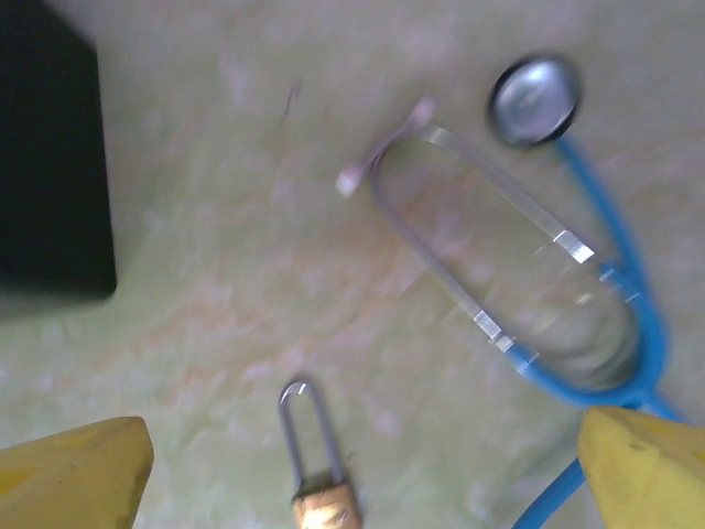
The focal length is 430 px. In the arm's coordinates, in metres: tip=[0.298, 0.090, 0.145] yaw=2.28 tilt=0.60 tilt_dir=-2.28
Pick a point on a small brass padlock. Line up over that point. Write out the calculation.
Small brass padlock: pixel (324, 504)
Spot straight below the gripper: (391, 374)
Error right in the image ~ -0.036 m
Error up in the image ~ -0.062 m
Image right, in the arm's axes = (cos(yaw), sin(yaw)) = (cos(2.28), sin(2.28)) = (-0.651, 0.759)
Image up, in the arm's axes = (-sin(yaw), cos(yaw)) = (-0.759, -0.651)
Move = error right * image right + error up * image up = -0.036 * (-0.651, 0.759) + (-0.062) * (-0.759, -0.651) = (0.070, 0.013) m
Target = tip + move = (0.298, 0.090) + (0.070, 0.013) = (0.368, 0.103) m
Length of the move = sqrt(0.070**2 + 0.013**2) = 0.071 m
Lined up before moving (within 0.02 m)? 0.071 >= 0.02, so no
